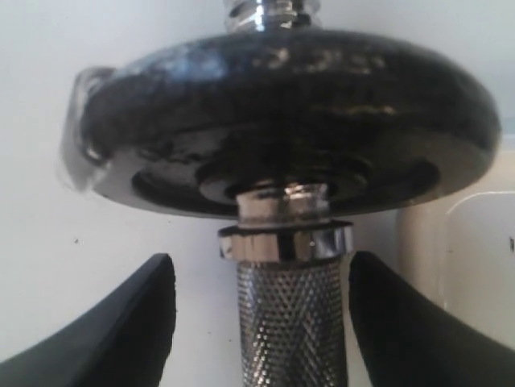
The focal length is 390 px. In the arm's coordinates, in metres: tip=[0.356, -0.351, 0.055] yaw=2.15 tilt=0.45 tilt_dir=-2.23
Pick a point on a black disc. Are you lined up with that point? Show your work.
Black disc: pixel (159, 124)
Going straight down, the gripper lands at: (261, 281)
Error right in the picture ≈ -0.006 m
Error up in the picture ≈ 0.035 m
Picture right, in the arm's axes = (cos(yaw), sin(yaw)) = (cos(2.15), sin(2.15)) = (-0.547, 0.837)
Picture up, in the arm's axes = (-sin(yaw), cos(yaw)) = (-0.837, -0.547)
Move = error right × picture right + error up × picture up = -0.006 × (-0.547, 0.837) + 0.035 × (-0.837, -0.547) = (-0.026, -0.024) m
New position = tip + move = (0.356, -0.351) + (-0.026, -0.024) = (0.330, -0.375) m
Length of the move = √((-0.026)² + (-0.024)²) = 0.035 m
Lined up (within 0.02 m)? 0.035 ≥ 0.02, so no
